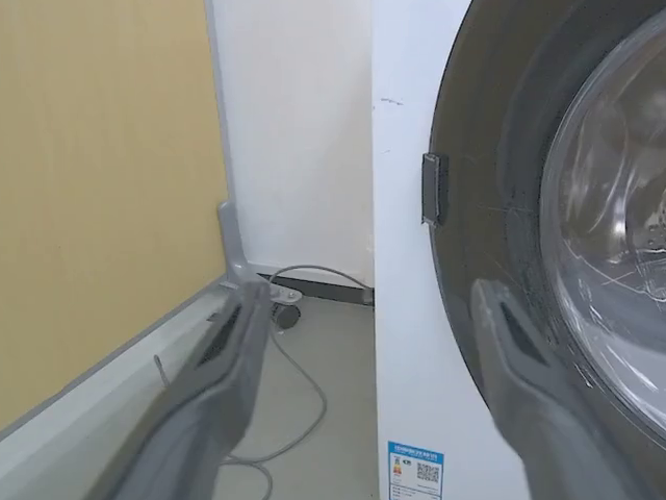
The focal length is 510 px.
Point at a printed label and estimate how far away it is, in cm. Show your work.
Location: (411, 463)
Opposite edges: (389, 477), (441, 480)
Apparent span = sqrt((441 - 389)^2 + (480 - 477)^2) = 52 px
Real span: about 6.7 cm
Depth = focal length * real span / apparent span = 510 * 6.7 / 52 = 65.7 cm
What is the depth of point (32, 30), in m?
0.695
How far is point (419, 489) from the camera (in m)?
0.638
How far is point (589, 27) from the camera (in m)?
0.358
